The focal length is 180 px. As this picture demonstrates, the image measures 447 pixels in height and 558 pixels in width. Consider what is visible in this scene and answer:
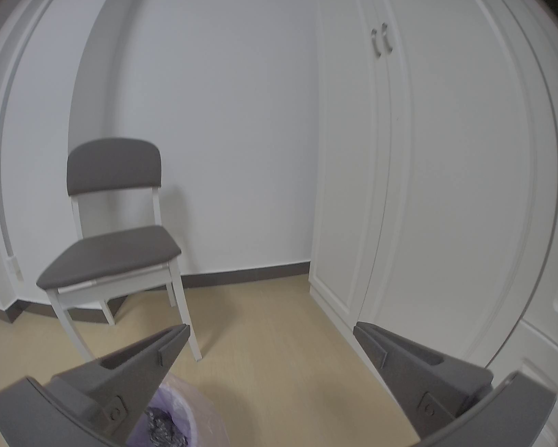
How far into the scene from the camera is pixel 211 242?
91.9 centimetres

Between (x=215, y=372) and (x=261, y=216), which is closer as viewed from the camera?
(x=215, y=372)

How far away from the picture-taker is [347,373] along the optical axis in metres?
0.466

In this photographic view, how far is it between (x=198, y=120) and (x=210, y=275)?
2.738 feet

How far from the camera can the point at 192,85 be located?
702 mm

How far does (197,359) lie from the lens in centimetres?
48.6

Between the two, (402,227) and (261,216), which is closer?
(402,227)

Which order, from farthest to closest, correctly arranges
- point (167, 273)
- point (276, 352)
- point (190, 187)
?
1. point (190, 187)
2. point (276, 352)
3. point (167, 273)

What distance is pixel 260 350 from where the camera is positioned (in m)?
0.567

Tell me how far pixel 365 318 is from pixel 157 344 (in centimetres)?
62.9

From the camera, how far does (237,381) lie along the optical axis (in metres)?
0.432

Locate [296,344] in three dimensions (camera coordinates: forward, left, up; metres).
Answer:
(0.606, -0.075, -0.473)

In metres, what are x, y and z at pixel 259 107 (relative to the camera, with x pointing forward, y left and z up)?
(0.836, 0.093, 0.607)

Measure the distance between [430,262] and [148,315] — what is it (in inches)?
43.09

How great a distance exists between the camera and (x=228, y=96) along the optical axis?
773 mm

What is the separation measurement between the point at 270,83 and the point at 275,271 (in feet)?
3.556

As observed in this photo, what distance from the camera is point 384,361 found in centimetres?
5.9

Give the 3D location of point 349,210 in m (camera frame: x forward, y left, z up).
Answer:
(0.609, -0.250, 0.047)

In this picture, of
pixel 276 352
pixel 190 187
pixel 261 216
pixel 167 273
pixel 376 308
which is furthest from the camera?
pixel 261 216

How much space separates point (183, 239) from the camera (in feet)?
2.841

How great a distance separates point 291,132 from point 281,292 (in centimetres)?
88.9

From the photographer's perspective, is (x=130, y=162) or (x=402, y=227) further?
(x=130, y=162)

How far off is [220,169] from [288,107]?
0.504m
